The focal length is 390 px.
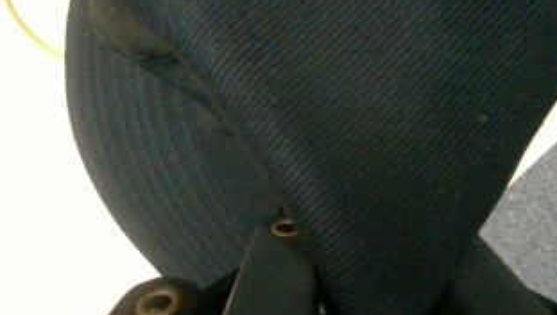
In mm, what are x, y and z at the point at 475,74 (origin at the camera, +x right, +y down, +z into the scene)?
(32, -13, 60)

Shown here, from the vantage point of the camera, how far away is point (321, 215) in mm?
65

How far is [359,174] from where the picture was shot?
0.208ft

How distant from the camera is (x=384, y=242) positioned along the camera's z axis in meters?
0.064

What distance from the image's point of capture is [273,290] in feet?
0.209

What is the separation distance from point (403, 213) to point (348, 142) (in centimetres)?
1.5

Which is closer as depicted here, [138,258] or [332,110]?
[332,110]

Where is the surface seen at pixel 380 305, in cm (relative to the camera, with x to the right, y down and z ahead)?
(1.7, 2.5, 6.5)

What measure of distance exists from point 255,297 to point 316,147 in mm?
26

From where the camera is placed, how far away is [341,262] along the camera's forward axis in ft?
0.213

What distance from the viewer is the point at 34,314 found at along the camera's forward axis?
13.10 inches

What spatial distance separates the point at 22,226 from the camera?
13.07 inches

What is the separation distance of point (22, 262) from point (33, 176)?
7.1 centimetres

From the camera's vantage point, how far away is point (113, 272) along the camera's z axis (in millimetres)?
333

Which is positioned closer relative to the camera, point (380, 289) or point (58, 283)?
point (380, 289)

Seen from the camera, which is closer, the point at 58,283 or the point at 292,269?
the point at 292,269

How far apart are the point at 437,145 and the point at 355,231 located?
19mm

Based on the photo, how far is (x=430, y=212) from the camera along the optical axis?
0.063m

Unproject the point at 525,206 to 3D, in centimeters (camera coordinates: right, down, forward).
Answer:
(65.7, 13.2, 99.1)

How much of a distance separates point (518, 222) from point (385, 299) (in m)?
1.122

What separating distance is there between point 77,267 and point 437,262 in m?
0.338
